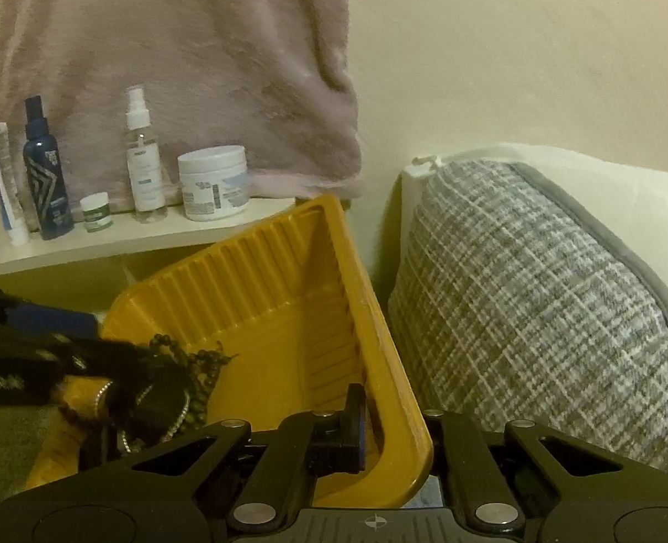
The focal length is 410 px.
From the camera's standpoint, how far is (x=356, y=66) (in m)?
0.401

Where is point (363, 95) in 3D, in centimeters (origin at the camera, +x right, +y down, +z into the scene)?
(2.8, -18.8, 41.5)

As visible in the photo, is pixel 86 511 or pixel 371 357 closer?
pixel 86 511

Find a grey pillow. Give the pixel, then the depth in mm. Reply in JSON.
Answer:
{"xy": [541, 311], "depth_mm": 189}

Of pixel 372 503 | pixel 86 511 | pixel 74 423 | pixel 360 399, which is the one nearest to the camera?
pixel 86 511

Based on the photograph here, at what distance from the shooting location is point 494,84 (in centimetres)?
41.5

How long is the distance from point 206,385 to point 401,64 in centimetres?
36.4

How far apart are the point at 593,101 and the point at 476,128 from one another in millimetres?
175

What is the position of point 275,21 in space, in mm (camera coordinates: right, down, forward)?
(-59, -231, 331)

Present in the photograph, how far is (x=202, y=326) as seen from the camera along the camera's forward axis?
1.052 feet

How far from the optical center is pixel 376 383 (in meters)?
0.115

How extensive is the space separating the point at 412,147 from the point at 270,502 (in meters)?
0.435

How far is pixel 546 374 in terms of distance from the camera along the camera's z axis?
0.566 ft

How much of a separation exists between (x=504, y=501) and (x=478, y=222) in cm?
21.2

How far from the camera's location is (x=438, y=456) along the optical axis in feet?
0.276

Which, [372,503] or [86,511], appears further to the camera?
[372,503]

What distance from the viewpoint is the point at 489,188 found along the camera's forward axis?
25.7 centimetres

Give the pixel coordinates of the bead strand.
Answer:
(195,359)

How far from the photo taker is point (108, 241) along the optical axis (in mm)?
338
